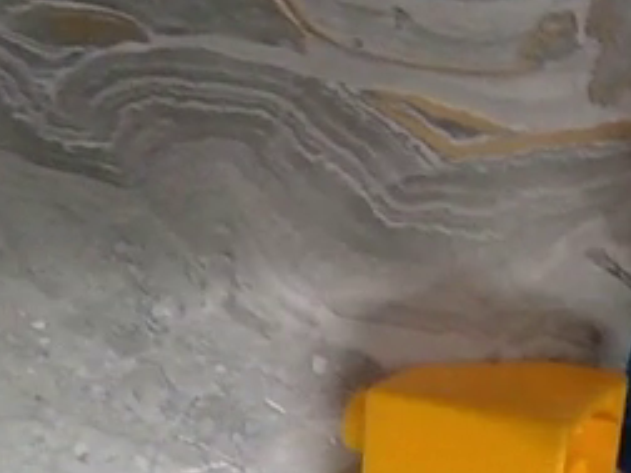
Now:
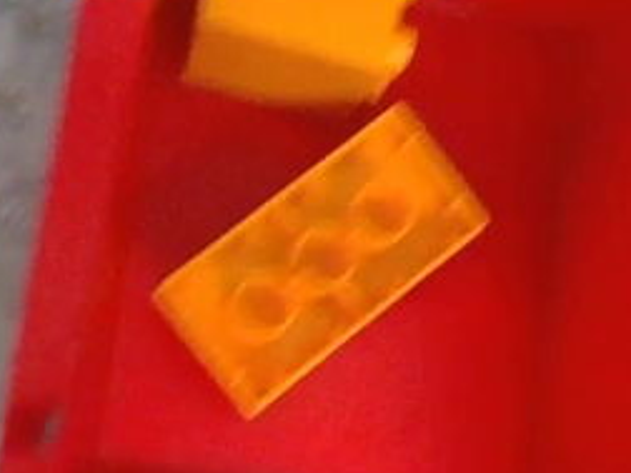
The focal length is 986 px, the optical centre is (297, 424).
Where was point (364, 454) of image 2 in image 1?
out of view
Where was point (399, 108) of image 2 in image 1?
out of view
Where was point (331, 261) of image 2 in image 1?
out of view
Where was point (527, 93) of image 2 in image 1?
out of view
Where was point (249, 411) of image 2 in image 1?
out of view
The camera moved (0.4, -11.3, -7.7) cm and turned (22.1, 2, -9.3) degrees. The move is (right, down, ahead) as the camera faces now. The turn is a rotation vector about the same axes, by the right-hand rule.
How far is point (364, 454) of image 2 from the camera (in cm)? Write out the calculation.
Same point in image 1: out of view, so can't triangulate
Estimated depth ≈ 22.3 cm
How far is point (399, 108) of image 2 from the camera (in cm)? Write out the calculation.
Same point in image 1: out of view, so can't triangulate
Estimated depth ≈ 19.8 cm
